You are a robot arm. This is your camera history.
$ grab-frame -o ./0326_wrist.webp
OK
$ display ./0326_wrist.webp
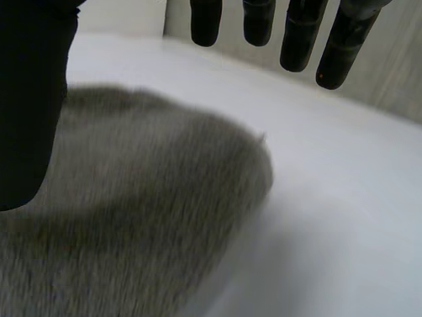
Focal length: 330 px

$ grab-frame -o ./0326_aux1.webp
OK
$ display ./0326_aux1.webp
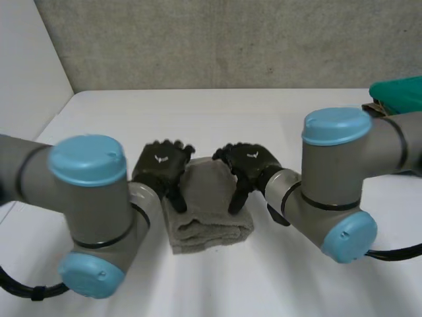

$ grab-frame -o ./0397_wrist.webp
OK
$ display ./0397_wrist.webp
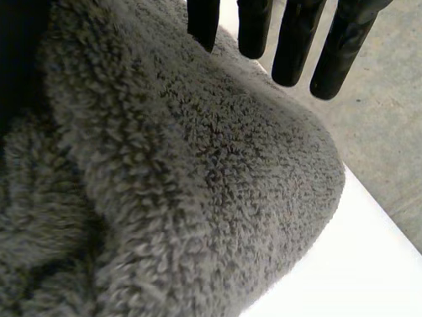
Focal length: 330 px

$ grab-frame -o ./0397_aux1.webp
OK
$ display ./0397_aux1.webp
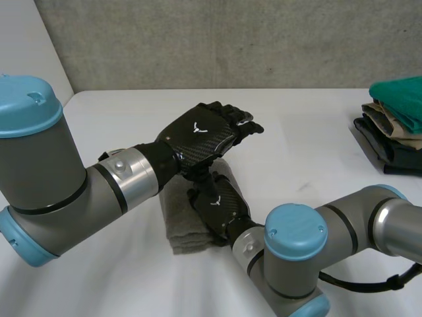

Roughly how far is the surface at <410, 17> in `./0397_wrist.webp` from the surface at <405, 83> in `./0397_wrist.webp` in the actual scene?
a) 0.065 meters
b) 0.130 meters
b) 0.130 meters
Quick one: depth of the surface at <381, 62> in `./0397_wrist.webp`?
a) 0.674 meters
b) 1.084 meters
a) 0.674 meters
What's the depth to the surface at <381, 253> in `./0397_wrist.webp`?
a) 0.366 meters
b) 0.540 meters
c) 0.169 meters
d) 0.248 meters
a) 0.366 meters
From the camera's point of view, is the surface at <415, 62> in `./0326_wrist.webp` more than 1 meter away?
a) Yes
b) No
b) No
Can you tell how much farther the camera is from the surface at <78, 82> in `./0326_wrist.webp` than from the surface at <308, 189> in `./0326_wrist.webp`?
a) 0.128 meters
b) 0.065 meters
a) 0.128 meters
